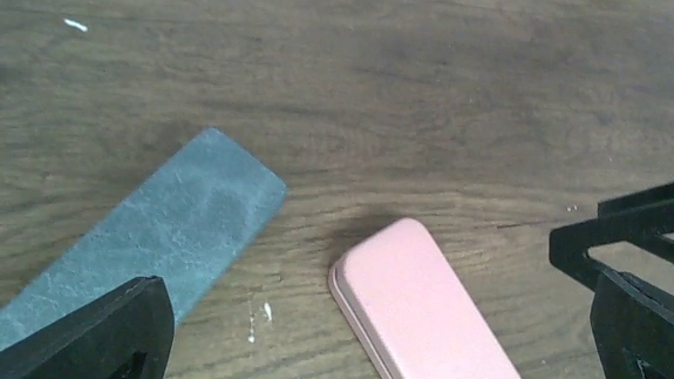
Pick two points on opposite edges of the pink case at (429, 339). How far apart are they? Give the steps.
Real size ~ 7.2 cm
Edges: (379, 370), (477, 310)
Apparent size = sqrt((477 - 379)**2 + (370 - 310)**2) = 115 px
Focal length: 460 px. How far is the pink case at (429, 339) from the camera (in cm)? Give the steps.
Distance = focal length * real size / apparent size = 460 * 7.2 / 115 = 28.8 cm
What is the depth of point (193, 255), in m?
0.246
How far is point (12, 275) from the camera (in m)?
0.241
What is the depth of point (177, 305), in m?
0.233
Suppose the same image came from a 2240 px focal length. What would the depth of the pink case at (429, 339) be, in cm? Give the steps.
Distance = focal length * real size / apparent size = 2240 * 7.2 / 115 = 140.2 cm
